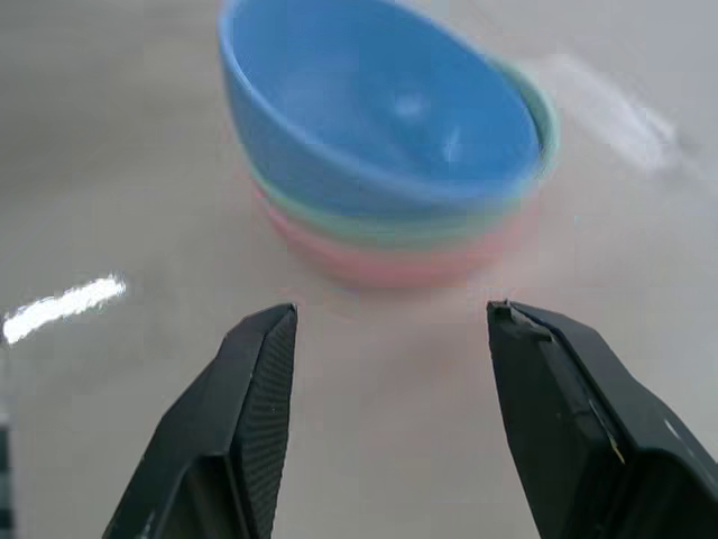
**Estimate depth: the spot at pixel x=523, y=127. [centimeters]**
That's 20.9 cm.

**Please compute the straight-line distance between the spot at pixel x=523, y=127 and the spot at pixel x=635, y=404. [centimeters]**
About 17.6 cm, straight-line.

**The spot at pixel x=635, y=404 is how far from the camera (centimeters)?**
Approximately 6.1 cm.

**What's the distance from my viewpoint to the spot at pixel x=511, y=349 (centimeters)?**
Approximately 8.4 cm.

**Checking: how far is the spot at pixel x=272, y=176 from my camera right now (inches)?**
Estimated at 6.5 in.

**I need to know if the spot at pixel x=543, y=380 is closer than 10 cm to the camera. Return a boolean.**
True

